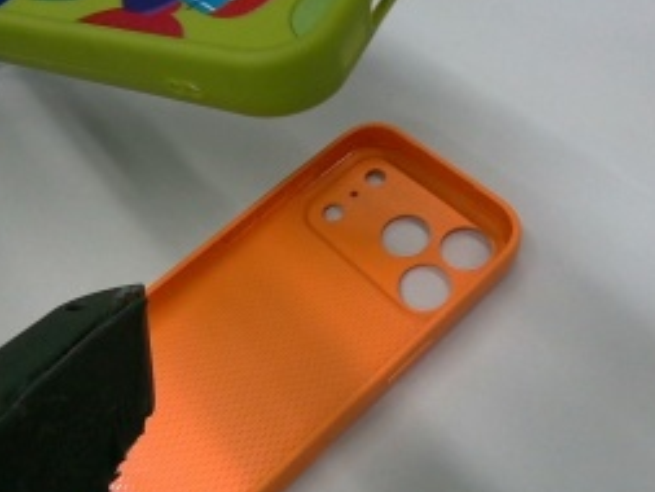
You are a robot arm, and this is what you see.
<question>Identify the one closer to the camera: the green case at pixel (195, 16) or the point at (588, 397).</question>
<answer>The green case at pixel (195, 16)</answer>
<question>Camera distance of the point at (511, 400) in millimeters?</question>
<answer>152 mm</answer>
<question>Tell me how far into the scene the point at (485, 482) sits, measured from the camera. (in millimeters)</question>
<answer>142 mm</answer>
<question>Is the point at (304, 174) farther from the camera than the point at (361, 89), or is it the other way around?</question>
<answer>The point at (361, 89)</answer>
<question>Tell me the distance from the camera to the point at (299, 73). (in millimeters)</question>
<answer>113 mm</answer>
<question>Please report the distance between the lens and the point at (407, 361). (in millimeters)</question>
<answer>157 mm</answer>
